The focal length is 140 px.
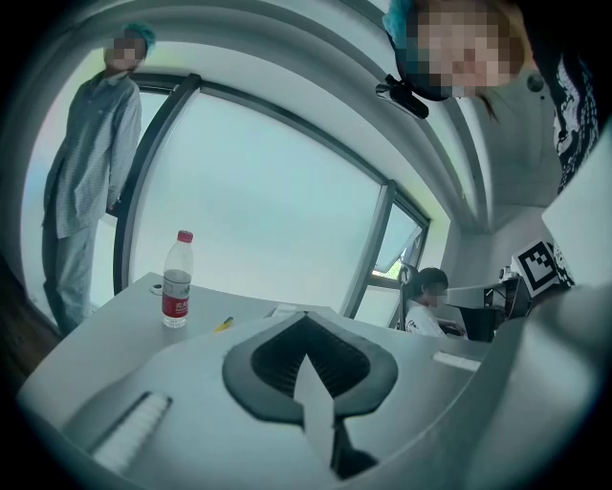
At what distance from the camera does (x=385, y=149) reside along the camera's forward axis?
2.575 feet

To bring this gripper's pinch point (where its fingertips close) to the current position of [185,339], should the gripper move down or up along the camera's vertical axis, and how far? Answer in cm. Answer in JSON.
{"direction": "down", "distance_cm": 14.8}

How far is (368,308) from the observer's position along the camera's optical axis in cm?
142.0

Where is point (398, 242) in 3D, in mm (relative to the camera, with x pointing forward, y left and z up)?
(1606, -1132, 16)

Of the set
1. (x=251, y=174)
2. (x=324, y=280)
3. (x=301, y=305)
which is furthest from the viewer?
(x=324, y=280)

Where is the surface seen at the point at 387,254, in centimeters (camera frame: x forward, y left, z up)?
(158.4, -96.8, -12.1)

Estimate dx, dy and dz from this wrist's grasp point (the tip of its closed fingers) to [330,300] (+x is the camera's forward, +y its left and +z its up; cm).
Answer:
(105.6, -19.6, -42.9)

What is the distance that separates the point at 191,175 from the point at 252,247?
1.811 ft

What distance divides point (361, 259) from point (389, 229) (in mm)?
603

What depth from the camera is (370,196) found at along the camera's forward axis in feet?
3.838

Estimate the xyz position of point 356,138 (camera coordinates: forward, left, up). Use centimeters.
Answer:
(79.3, -32.6, 69.0)

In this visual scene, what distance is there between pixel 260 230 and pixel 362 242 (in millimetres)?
850

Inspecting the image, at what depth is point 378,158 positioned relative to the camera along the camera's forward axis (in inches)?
35.86

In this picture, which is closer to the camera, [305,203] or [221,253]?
[221,253]

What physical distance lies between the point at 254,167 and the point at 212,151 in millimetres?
266

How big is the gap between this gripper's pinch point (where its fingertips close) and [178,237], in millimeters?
300

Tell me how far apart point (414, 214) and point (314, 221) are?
1.225 meters

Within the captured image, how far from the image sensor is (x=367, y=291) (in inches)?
53.40

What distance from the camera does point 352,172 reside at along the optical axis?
1.057 metres

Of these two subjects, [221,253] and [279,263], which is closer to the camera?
[221,253]

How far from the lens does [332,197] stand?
3.333 ft

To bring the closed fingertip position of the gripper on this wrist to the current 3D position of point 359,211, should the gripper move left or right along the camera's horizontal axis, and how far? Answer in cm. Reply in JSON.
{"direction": "right", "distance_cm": 42.9}

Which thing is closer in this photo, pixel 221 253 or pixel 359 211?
pixel 221 253

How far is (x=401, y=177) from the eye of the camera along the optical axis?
1.012m

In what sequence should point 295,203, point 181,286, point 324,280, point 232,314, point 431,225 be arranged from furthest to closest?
1. point 431,225
2. point 324,280
3. point 295,203
4. point 232,314
5. point 181,286

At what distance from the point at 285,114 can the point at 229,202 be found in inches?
25.39

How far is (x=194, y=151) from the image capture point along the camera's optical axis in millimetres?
617
